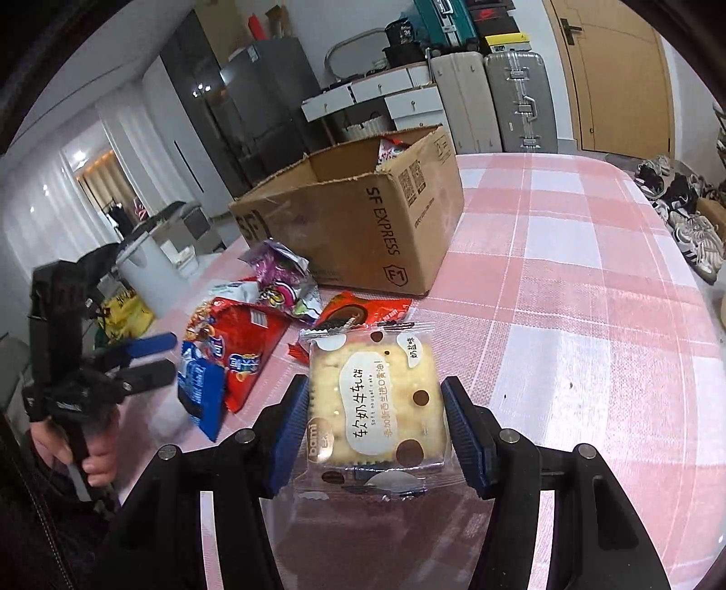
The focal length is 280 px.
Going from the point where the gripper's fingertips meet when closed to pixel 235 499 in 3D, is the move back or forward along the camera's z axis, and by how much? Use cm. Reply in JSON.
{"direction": "back", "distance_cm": 7.8}

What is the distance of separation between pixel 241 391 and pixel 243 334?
0.168 ft

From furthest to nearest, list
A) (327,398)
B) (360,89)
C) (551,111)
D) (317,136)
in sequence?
(317,136)
(360,89)
(551,111)
(327,398)

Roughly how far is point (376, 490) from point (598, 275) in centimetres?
24.6

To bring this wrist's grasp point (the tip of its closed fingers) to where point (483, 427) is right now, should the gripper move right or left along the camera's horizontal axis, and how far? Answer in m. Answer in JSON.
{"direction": "right", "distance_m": 0.034}

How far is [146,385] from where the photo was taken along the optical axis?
0.170 m

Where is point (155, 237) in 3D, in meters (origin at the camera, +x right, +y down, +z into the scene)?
(-1.176, -0.409, 1.101)

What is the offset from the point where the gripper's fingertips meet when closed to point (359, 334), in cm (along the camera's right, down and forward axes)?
(-1.0, -2.6, 1.0)

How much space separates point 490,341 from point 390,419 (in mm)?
111

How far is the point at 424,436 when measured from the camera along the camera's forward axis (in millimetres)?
108

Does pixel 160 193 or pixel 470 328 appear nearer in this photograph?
pixel 470 328

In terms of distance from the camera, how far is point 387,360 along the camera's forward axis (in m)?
0.131

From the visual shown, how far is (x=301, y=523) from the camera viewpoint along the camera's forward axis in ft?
0.448

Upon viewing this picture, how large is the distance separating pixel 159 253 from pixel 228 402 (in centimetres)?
77.2

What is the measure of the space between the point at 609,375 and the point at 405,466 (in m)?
0.155

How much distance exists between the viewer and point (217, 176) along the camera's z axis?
8.590 feet

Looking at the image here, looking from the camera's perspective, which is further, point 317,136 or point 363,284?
point 317,136

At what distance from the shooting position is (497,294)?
0.709 ft

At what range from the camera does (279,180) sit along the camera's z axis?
13.17 inches

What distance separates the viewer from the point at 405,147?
0.903 feet

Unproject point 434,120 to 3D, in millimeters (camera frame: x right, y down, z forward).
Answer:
(405, -1335, 1547)

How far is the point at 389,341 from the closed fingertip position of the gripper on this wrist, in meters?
0.025

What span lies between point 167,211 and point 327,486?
7.876ft

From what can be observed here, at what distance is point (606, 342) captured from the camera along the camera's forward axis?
15.3cm

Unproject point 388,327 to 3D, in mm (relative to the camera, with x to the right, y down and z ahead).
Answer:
(6, 7, 143)

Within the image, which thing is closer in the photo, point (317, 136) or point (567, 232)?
point (567, 232)

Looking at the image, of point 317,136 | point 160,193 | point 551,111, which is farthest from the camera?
point 160,193
